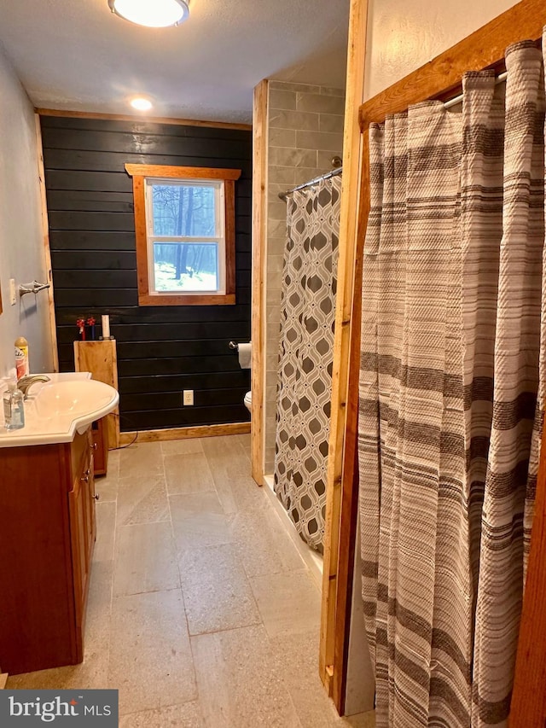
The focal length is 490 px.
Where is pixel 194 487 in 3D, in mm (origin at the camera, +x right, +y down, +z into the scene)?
(-505, 800, 3152)

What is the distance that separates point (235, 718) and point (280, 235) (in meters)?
2.35

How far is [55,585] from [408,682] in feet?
4.06

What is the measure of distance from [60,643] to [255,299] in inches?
79.5

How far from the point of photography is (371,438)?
1.28 m

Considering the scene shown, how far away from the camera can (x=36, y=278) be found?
303cm

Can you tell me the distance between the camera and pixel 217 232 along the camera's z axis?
3.76 metres

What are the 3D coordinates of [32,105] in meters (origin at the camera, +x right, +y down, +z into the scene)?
(-1.55, -1.67, 3.15)

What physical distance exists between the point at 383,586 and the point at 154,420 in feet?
9.40

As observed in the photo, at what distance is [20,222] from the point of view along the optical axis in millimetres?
2617

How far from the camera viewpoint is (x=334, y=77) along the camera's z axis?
2.71 metres

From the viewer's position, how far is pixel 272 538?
103 inches

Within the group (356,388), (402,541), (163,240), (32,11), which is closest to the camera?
(402,541)

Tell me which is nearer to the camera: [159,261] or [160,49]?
[160,49]

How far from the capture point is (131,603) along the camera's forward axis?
2.11m

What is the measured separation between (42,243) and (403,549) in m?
3.12

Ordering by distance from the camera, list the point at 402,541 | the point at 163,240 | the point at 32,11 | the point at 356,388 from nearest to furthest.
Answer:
the point at 402,541 < the point at 356,388 < the point at 32,11 < the point at 163,240

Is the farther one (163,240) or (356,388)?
(163,240)

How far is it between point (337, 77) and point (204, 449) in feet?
8.65

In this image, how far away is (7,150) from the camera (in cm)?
238

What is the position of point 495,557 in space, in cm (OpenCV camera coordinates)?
(40, 35, 88)

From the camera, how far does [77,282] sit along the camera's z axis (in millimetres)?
3504

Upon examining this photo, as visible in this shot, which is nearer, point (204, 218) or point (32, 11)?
point (32, 11)
